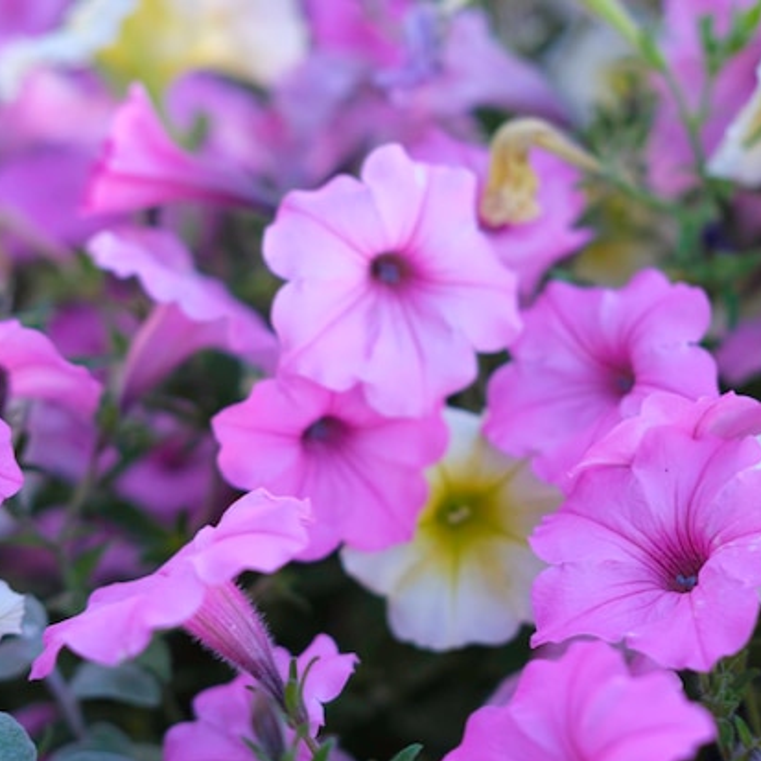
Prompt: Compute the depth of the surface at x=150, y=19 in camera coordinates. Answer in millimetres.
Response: 760

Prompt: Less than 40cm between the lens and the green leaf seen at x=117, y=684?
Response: no

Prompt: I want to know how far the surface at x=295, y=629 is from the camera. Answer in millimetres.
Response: 652

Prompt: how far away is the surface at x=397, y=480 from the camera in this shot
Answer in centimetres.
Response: 56

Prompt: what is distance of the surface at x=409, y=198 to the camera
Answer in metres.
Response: 0.55

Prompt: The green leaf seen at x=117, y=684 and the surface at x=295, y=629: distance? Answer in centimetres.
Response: 9

